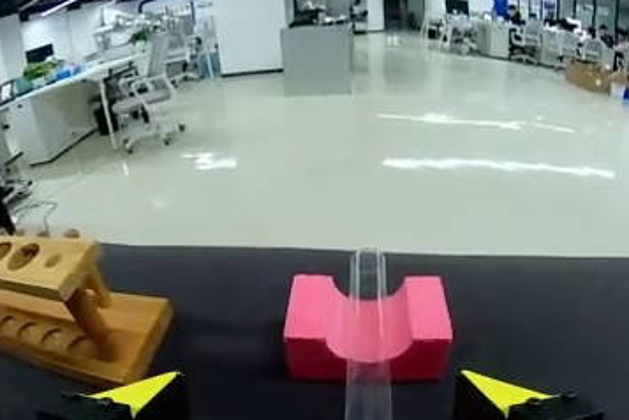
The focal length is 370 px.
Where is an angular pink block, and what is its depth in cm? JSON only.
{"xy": [321, 334], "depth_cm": 16.9}
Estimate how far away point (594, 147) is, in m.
2.575
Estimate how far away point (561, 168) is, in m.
2.220
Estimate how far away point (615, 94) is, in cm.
395.8
